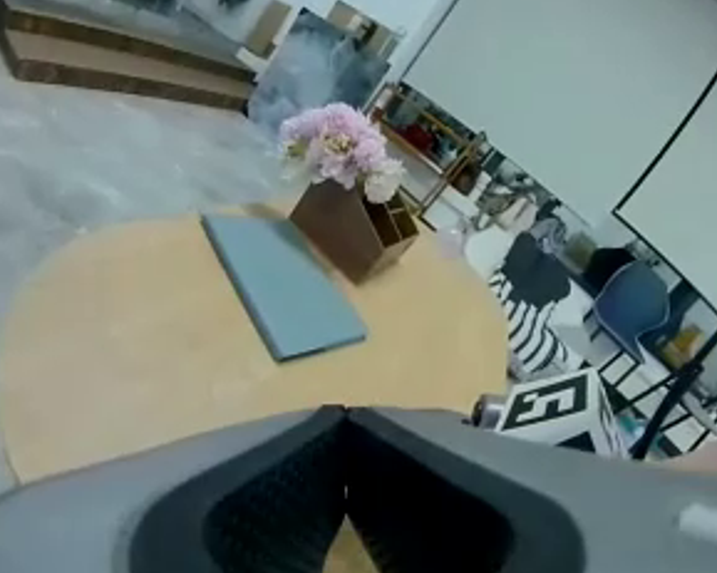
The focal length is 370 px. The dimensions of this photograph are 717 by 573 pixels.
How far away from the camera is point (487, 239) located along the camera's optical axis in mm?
2095

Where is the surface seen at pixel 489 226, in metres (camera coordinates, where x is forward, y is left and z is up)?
(2.320, -0.855, 0.370)

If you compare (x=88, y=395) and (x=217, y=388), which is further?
(x=217, y=388)

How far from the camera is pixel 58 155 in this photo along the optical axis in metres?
0.973

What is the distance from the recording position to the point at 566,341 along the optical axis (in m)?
1.922

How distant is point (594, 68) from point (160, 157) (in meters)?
2.630

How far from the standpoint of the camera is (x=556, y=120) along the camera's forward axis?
85.16 inches

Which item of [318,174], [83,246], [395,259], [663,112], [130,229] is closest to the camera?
[83,246]

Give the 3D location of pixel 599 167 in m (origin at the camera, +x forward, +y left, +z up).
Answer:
(2.151, -1.613, 0.739)

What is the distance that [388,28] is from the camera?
2.166 m

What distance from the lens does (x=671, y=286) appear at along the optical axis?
2214mm

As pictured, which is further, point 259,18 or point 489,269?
point 259,18

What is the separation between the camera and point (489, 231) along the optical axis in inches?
85.46

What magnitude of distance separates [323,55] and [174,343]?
2.143 meters

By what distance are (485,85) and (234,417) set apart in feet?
8.755

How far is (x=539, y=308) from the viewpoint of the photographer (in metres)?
2.058

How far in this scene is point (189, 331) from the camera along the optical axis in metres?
0.331

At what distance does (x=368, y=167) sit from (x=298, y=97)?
191.5 cm

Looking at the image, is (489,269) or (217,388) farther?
(489,269)

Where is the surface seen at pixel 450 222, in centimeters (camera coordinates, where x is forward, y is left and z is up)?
(245.5, -62.5, 42.7)

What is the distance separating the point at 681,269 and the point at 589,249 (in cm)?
66.7

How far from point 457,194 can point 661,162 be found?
140.0cm

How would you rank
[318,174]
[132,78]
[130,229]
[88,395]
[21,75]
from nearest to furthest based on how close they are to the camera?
[88,395] → [130,229] → [318,174] → [21,75] → [132,78]
